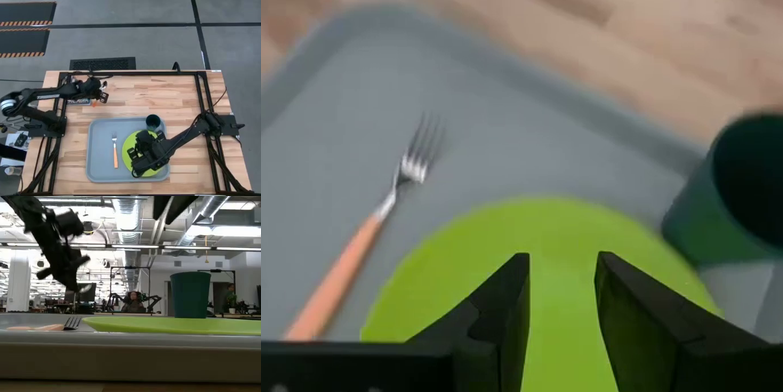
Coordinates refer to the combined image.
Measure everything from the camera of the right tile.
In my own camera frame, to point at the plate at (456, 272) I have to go down.
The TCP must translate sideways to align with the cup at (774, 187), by 5.5 inches to the right.
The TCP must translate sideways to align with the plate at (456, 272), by 2.3 inches to the left.
